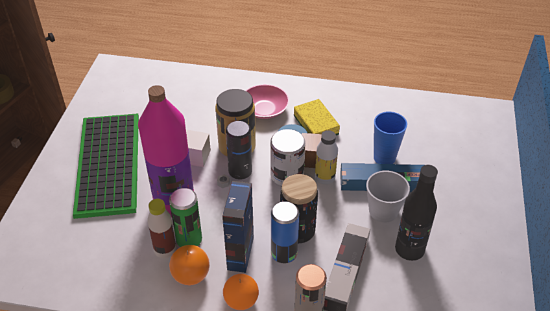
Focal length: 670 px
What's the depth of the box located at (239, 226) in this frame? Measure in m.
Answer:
About 1.20 m.
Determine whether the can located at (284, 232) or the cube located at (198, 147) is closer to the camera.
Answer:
The can.
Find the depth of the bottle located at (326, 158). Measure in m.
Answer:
About 1.41 m.
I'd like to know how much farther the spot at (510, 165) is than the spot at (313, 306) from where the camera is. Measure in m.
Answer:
About 0.34 m.
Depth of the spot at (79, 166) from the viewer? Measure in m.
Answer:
About 1.48 m.
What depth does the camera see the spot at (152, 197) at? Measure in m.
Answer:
About 1.40 m.
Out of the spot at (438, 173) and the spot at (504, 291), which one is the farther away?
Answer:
The spot at (438, 173).
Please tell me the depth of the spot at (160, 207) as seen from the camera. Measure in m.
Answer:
About 1.24 m.
